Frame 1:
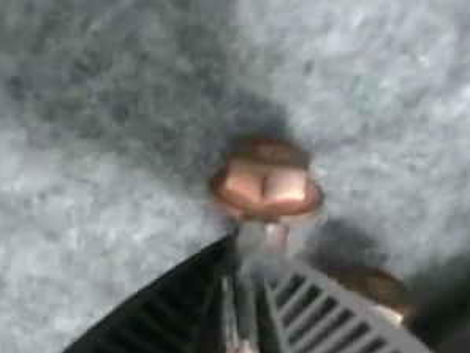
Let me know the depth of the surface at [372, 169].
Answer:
around 5.2 inches
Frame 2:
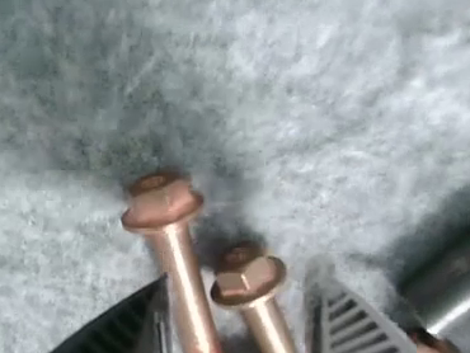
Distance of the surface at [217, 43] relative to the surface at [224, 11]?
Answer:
around 0.3 inches
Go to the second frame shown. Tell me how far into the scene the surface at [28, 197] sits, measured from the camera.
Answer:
around 5.5 inches
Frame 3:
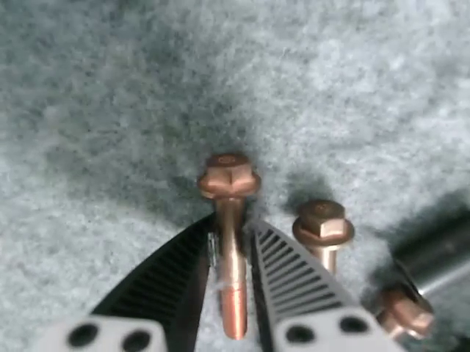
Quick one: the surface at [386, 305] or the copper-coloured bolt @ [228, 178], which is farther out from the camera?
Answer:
the surface at [386, 305]
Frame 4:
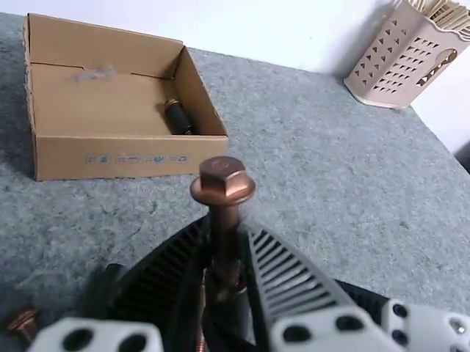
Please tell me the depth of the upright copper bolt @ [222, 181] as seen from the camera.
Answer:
around 4.0 inches
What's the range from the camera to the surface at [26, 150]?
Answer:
around 10.4 inches
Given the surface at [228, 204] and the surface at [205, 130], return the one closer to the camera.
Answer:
the surface at [228, 204]
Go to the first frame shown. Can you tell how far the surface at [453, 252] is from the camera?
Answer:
around 5.5 inches
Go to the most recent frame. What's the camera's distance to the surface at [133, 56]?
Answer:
around 14.1 inches
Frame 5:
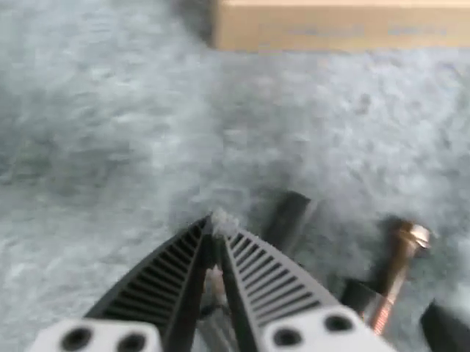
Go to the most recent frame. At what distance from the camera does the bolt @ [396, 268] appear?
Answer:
around 6.9 inches
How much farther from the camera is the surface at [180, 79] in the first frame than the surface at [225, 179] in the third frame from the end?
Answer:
1.0 inches
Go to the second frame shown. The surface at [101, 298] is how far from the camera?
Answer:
around 5.9 inches
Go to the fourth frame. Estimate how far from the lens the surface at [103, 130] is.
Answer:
around 12.1 inches
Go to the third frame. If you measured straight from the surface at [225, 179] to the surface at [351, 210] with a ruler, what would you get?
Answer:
around 1.9 inches
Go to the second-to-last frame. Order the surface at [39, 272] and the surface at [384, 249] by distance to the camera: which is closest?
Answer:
the surface at [39, 272]
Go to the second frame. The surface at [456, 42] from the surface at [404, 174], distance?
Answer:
around 1.3 inches
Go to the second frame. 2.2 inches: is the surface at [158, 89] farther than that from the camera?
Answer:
yes
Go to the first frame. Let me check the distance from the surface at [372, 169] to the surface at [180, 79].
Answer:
around 1.6 inches
